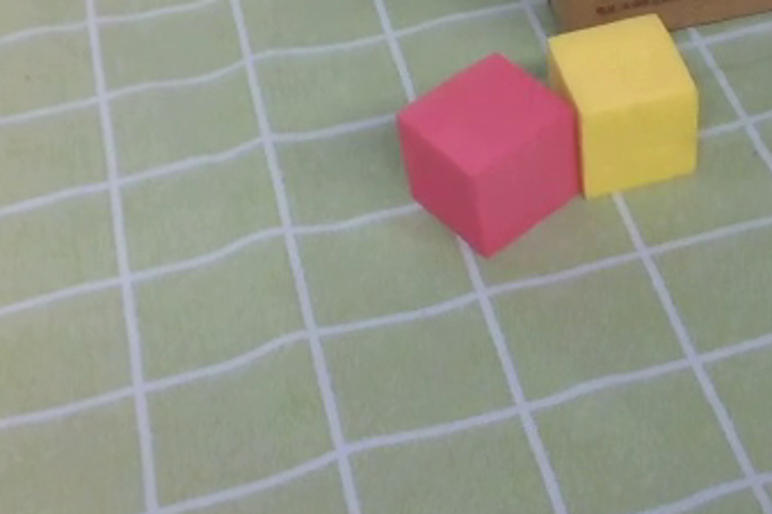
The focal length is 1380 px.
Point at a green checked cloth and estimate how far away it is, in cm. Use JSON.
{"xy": [211, 446], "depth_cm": 36.9}
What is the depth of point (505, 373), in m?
0.38
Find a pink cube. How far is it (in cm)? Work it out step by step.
Position in the image: (492, 142)
Opposite edges: (444, 83), (540, 219)
Size in the image = √((540 − 444)² + (219 − 83)²) = 166 px
Physical size ≈ 5.0 cm
Depth = focal length × physical size / size in the image = 1380 × 5.0 / 166 = 41.6 cm
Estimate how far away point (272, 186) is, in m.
0.43
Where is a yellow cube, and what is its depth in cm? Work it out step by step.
Position in the image: (622, 76)
Opposite edges: (607, 23), (648, 184)
Size in the image = √((648 − 607)² + (184 − 23)²) = 166 px
Physical size ≈ 5.1 cm
Depth = focal length × physical size / size in the image = 1380 × 5.1 / 166 = 42.4 cm
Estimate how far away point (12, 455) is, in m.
0.37
